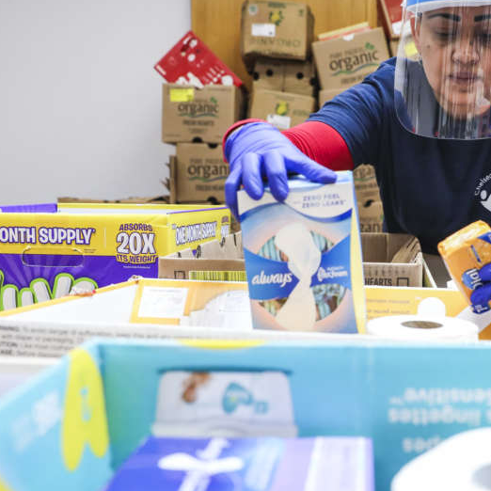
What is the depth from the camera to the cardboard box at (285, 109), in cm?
314.1
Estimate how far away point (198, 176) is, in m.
3.049
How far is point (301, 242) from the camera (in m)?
0.853
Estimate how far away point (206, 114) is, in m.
3.043
